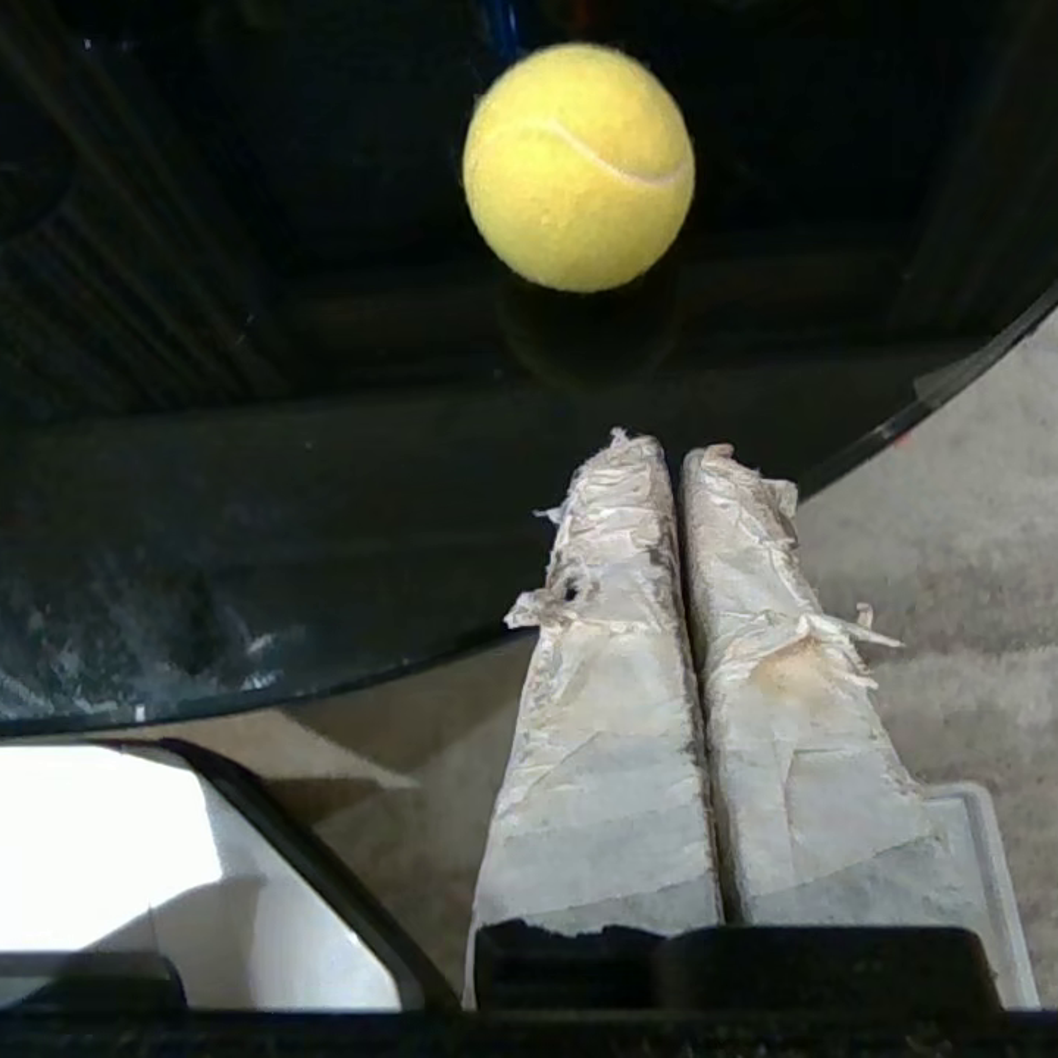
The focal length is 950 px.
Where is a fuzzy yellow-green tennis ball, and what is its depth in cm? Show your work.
Pixel: (579, 165)
Endpoints: (494, 84), (665, 255)
Size in the image = √((665 - 494)² + (255 - 84)²) = 242 px
Real size ≈ 6.4 cm
Depth = focal length · real size / size in the image = 950 · 6.4 / 242 = 25.1 cm
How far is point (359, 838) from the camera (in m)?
0.66
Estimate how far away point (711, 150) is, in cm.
30.9
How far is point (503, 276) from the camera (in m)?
0.30
